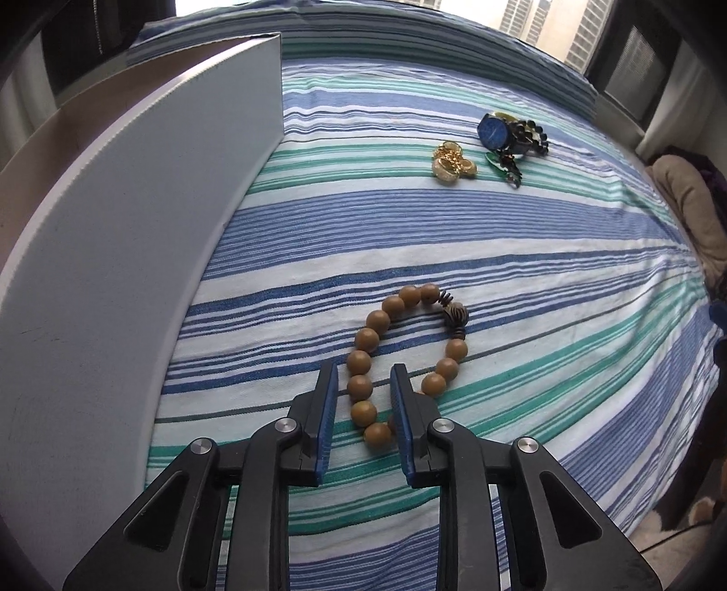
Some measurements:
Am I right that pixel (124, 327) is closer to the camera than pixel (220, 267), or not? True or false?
True.
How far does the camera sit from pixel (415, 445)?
Roughly 7.3 centimeters.
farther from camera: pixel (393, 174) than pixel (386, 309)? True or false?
True.
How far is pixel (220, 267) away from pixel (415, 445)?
Roughly 13.7 centimeters.
